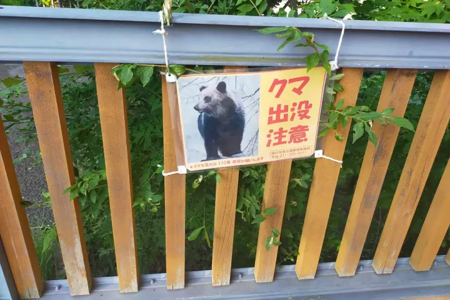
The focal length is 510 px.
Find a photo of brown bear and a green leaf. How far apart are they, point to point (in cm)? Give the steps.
Photo of brown bear: at (219, 116), depth ≈ 147.5 cm
Green leaf: at (272, 30), depth ≈ 129.6 cm
Offset across the image ≈ 24.8 cm
Depth offset = 147.5 − 129.6 = 17.9 cm
Straight-line distance = √(offset across the image² + depth offset²) = √(24.8² + 17.9²) = 30.6 cm
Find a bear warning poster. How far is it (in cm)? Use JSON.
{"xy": [249, 116], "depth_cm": 148.8}
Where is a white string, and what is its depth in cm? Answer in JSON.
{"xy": [164, 38], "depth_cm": 132.0}
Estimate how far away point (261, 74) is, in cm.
142.6
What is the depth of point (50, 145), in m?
1.476
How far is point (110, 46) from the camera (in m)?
1.326
